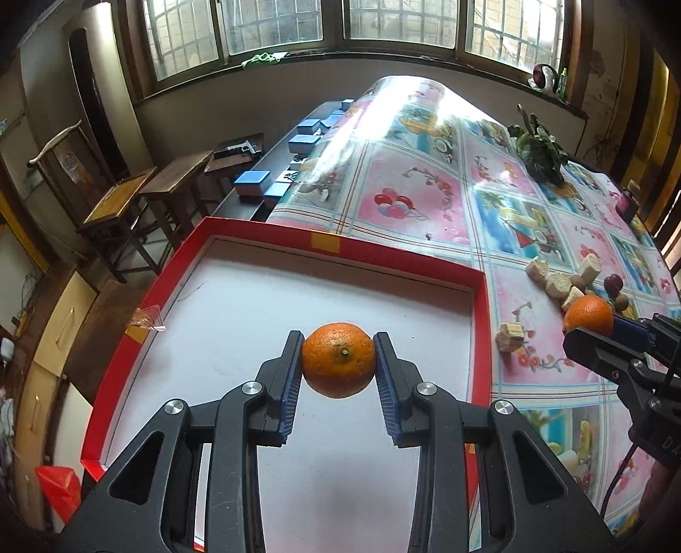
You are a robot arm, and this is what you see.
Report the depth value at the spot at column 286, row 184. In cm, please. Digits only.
29.9

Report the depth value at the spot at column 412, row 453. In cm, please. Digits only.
13.6

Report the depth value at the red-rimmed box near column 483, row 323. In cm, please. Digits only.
17.1

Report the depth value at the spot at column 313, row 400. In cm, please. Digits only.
15.9

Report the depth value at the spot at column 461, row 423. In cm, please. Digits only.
6.1

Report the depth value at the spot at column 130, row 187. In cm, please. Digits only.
98.4

